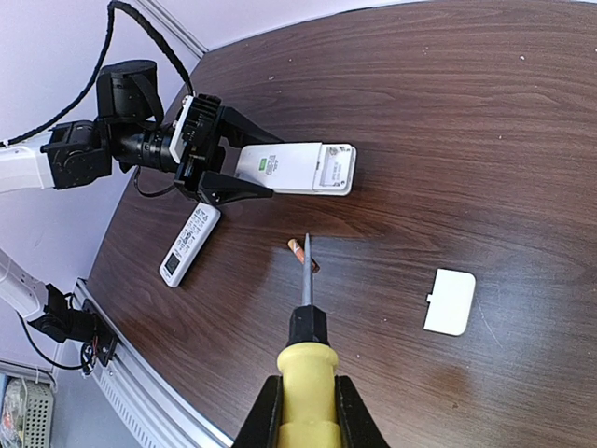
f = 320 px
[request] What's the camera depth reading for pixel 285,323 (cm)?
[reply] 32.8 cm
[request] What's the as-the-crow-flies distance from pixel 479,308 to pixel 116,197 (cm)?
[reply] 80.9 cm
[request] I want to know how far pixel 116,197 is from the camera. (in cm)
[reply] 71.9 cm
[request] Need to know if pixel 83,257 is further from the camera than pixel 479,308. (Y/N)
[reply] Y
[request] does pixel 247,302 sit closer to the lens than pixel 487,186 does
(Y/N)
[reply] N
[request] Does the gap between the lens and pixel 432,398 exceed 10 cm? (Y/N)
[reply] Y
